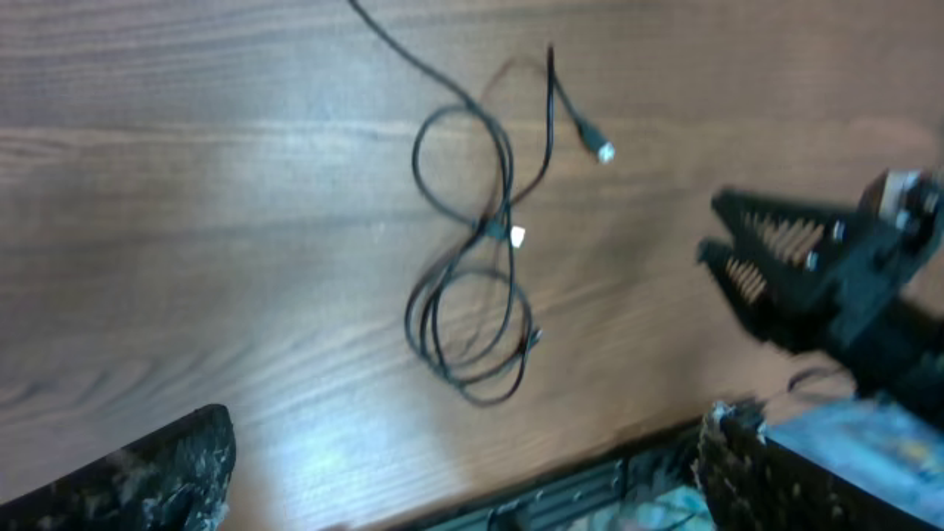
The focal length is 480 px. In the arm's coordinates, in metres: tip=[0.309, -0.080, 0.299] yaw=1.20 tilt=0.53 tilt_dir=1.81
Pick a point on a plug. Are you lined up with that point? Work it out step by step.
Plug: at (598, 145)
Going straight down, the gripper lands at: (299, 249)
Offset right in the picture: about 0.282 m
Offset up in the picture: about 0.092 m
Picture right, in the arm's axes = (cos(yaw), sin(yaw)) = (cos(1.20), sin(1.20)) = (0.362, 0.932)
Picture up, in the arm's axes = (-sin(yaw), cos(yaw)) = (-0.932, 0.362)
Move = offset right * picture right + offset up * picture up = 0.282 * (0.362, 0.932) + 0.092 * (-0.932, 0.362) = (0.016, 0.296) m
Goal = tip + move = (0.309, -0.080) + (0.016, 0.296) = (0.325, 0.216) m
Distance to move = sqrt(0.016^2 + 0.296^2) = 0.296 m
Lined up (within 0.02 m)? 0.296 >= 0.02, so no
